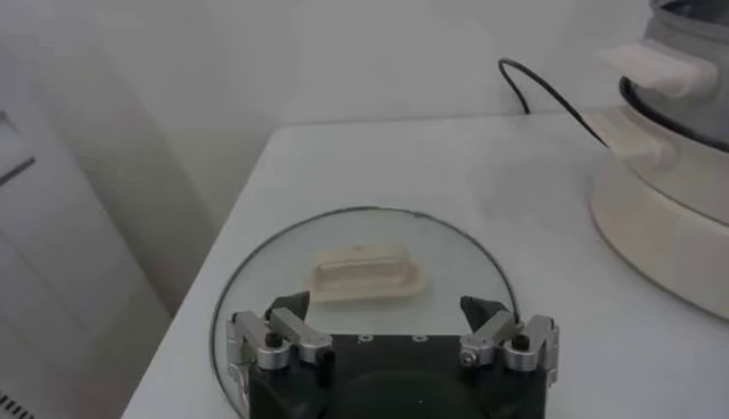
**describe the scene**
A black and silver gripper is over a white tabletop, with a round clear lid with a cream handle lying in front of it. A cream appliance that looks like a steamer or electric pot is at the right edge, with a cord running near the back wall. The walls are plain and pale, and part of a white cabinet-like surface shows on the left.

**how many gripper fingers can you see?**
Two

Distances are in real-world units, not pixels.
**The spot at pixel 627,289 to the spot at pixel 236,170, how far? Roughly is fine.**
~65 centimetres

**Checking: how far is the cream handle located at 362,274 from my camera right now? Roughly is fine.**
~33 centimetres

**camera to the spot at pixel 236,170 distance pls
Roughly is fine.**
~73 centimetres

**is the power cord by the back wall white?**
No, the cord by the back wall is black.

